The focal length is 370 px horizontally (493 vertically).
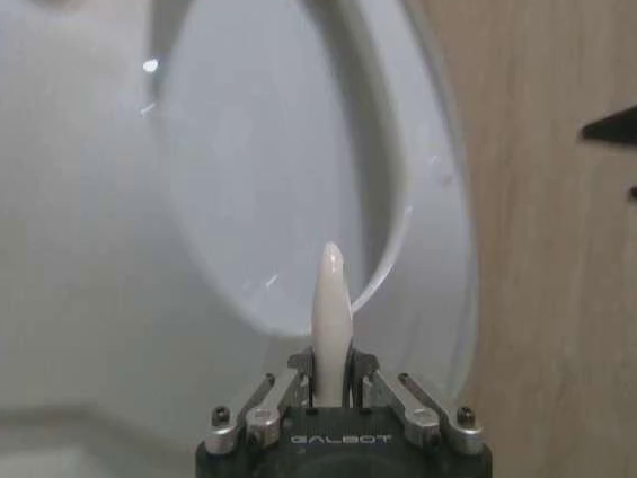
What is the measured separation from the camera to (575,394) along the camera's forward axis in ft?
1.753

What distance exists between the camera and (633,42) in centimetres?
53.7

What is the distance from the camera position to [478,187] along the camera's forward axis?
71.5cm

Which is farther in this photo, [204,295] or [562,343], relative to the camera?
[562,343]

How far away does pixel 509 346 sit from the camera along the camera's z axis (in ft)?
2.047

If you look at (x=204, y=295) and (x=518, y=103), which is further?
(x=518, y=103)

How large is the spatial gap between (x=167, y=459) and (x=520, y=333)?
583 mm

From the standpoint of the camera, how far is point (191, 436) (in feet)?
0.726

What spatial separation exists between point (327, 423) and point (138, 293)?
0.367 ft

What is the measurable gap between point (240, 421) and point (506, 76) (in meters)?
0.742

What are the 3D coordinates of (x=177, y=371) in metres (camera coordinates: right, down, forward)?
(-0.079, 0.055, 0.203)

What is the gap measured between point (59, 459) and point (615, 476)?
63.0cm

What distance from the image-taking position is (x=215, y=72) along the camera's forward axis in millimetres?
275

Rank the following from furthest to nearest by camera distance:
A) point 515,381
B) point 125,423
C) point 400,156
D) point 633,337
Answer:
point 515,381 > point 633,337 > point 400,156 > point 125,423

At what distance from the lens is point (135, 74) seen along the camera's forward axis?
177 millimetres

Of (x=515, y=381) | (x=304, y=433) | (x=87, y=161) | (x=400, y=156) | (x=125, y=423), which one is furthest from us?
(x=515, y=381)

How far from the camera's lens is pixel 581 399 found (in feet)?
1.734

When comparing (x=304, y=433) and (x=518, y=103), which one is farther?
(x=518, y=103)

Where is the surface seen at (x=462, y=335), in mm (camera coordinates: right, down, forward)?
(135, 68, 343)

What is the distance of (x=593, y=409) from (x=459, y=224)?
0.375 meters

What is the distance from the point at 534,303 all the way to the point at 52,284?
2.122ft

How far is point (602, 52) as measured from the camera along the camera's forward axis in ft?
1.866

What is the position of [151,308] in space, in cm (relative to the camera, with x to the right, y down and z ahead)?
(-8.6, 2.7, 18.7)
